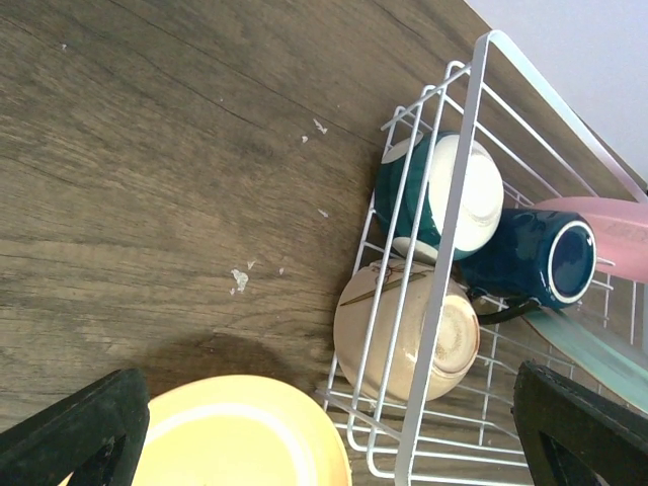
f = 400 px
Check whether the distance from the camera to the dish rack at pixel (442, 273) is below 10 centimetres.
No.
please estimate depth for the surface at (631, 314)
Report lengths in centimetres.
The camera sees the surface at (631, 314) at a depth of 67.1 centimetres.
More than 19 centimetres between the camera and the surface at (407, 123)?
Yes.
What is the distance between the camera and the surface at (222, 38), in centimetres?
From the lens, the surface at (222, 38) is about 27.8 centimetres away.
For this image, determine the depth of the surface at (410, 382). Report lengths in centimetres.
Relative to the camera, the surface at (410, 382) sits at a depth of 27.2 centimetres.
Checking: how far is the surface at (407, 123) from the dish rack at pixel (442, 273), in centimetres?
A string stretched from the surface at (407, 123) to the dish rack at pixel (442, 273) would measure 20.3 centimetres.
